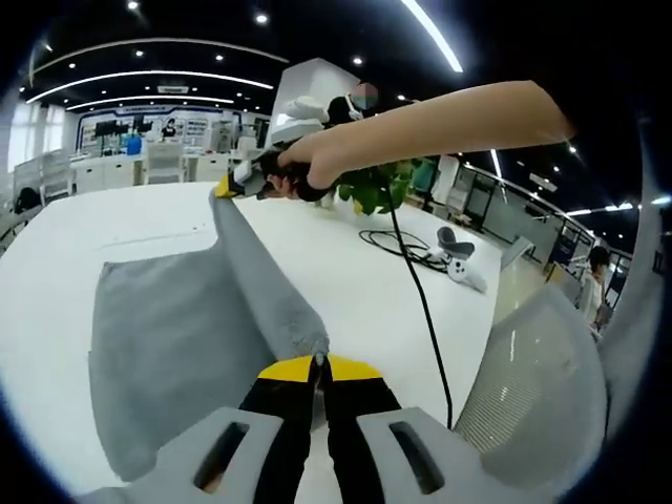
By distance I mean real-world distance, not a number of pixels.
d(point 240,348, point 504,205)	6332 mm
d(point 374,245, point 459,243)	317 mm
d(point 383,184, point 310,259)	376 mm
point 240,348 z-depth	224 mm
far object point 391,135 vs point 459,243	point 459,243
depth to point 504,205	4299 mm
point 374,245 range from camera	642 mm
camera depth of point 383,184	665 mm
